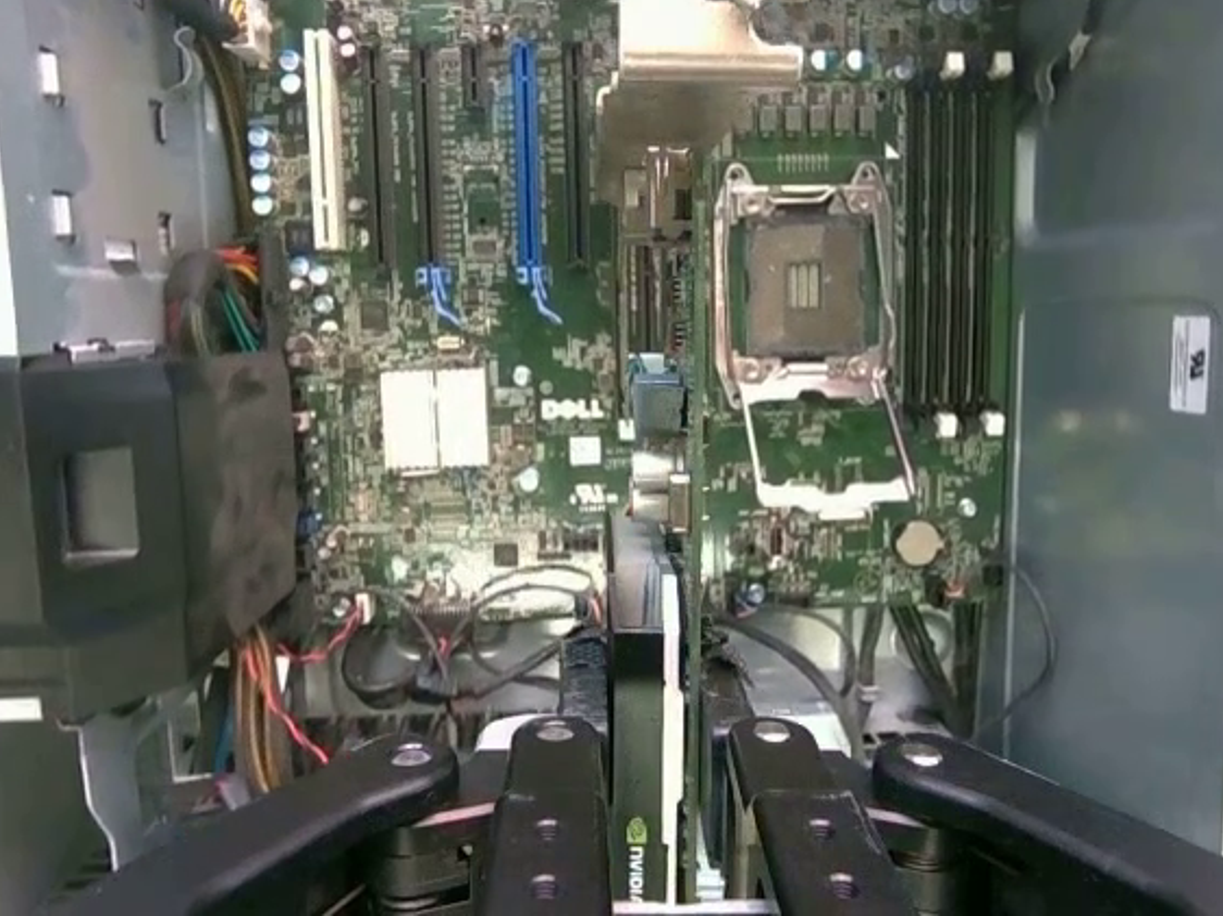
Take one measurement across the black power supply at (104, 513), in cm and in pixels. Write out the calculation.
True size ~ 10.5 cm
Edges: (104, 344), (104, 710)
Size in pixels = 710 - 344 = 366 px
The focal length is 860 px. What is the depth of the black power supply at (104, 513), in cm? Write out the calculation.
Depth = focal length * true size / size in pixels = 860 * 10.5 / 366 = 24.7 cm
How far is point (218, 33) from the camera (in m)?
0.302
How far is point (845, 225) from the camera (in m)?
0.362
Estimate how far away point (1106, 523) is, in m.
0.305
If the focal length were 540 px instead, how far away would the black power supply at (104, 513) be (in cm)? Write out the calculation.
Depth = focal length * true size / size in pixels = 540 * 10.5 / 366 = 15.5 cm
